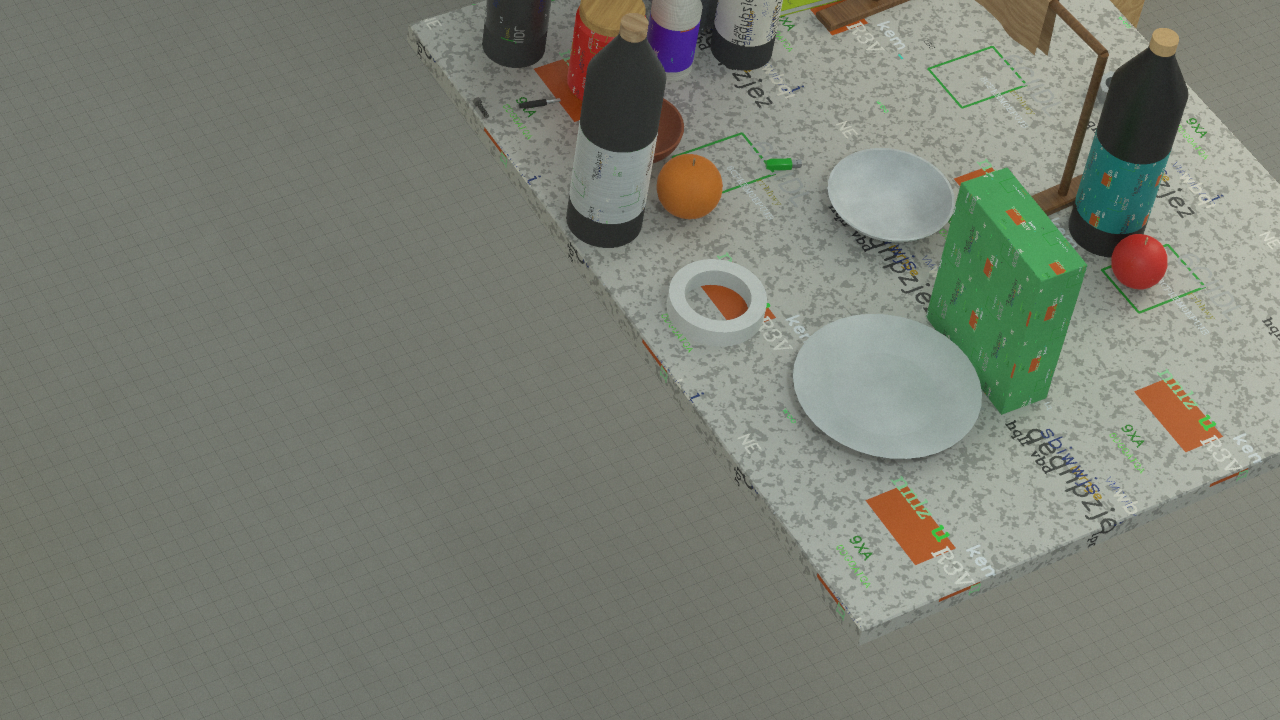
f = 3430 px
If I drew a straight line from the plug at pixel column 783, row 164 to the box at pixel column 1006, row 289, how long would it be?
0.4 meters.

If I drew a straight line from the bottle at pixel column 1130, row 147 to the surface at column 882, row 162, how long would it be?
0.3 meters.

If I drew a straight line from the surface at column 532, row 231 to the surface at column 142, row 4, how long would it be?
0.7 meters.

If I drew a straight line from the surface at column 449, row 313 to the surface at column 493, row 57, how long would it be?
0.9 meters.

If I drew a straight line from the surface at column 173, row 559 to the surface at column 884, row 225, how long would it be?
1.2 meters.

